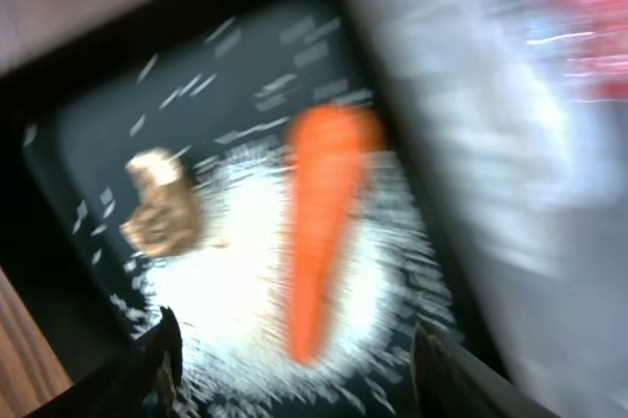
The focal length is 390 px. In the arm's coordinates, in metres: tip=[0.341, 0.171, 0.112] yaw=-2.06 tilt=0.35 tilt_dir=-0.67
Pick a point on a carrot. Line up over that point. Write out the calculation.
Carrot: at (334, 131)
Where the gripper would land: (284, 250)
Offset right in the picture: about 0.022 m
Offset up in the picture: about 0.057 m
Picture right, in the arm's axes = (cos(yaw), sin(yaw)) = (cos(-2.06), sin(-2.06)) = (-0.470, -0.883)
Picture up, in the arm's axes = (-sin(yaw), cos(yaw)) = (0.883, -0.470)
Move = offset right * picture right + offset up * picture up = 0.022 * (-0.470, -0.883) + 0.057 * (0.883, -0.470) = (0.040, -0.046) m
Target = tip + move = (0.341, 0.171) + (0.040, -0.046) = (0.381, 0.125) m
Length of the move = sqrt(0.040^2 + (-0.046)^2) = 0.061 m
Lined up already (within 0.02 m)? 0.061 >= 0.02, so no
